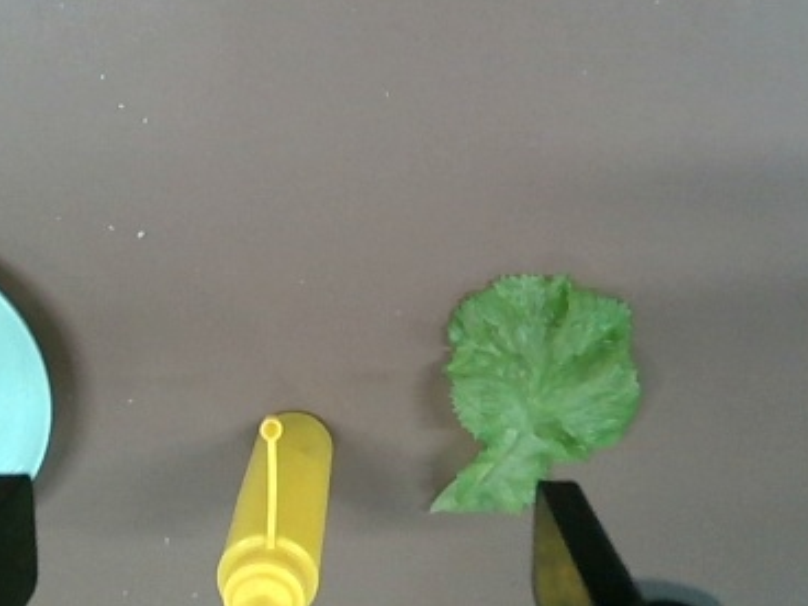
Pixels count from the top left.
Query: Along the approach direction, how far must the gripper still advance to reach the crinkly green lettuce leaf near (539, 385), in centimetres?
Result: 33.1
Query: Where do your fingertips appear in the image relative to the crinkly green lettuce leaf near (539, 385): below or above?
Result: below
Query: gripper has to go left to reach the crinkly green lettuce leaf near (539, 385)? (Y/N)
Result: N
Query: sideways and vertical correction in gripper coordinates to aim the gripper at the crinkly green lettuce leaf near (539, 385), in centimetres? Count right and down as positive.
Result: [12.7, 9.5]
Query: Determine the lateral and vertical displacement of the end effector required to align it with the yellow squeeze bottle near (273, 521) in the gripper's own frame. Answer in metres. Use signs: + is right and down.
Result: [-0.022, 0.121]
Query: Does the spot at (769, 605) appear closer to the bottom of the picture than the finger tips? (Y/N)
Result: Y
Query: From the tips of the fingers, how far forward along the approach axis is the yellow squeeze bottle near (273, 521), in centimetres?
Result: 21.9
